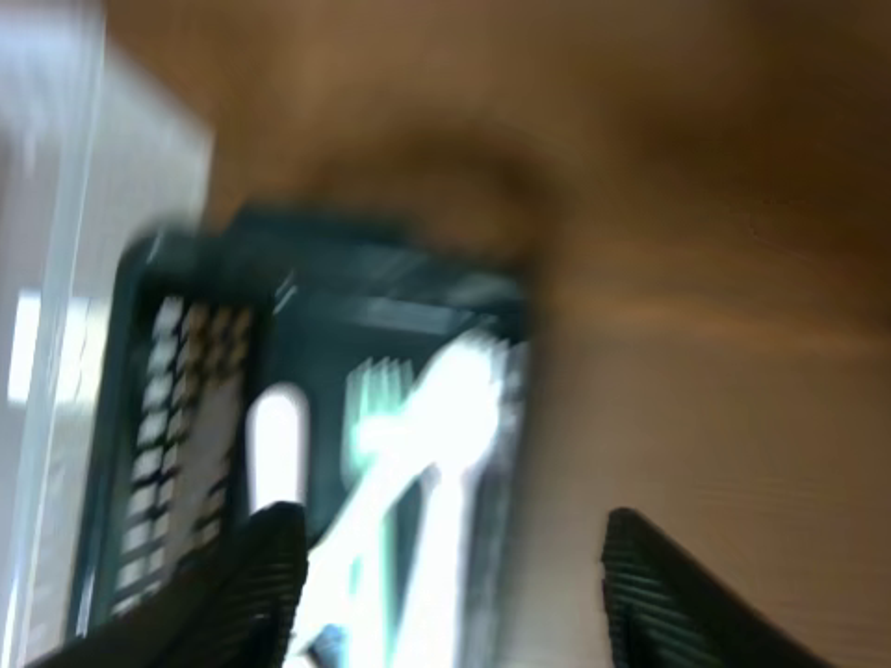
the white container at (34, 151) position wrt fingertips (m; count right and down and forward as positive) ... -0.19, -0.03, 0.21
the black basket at (277, 299) camera distance (m) ... 0.25
the black basket at (277, 299) lateral displacement relative to the gripper (m; positive means right) ... -0.07
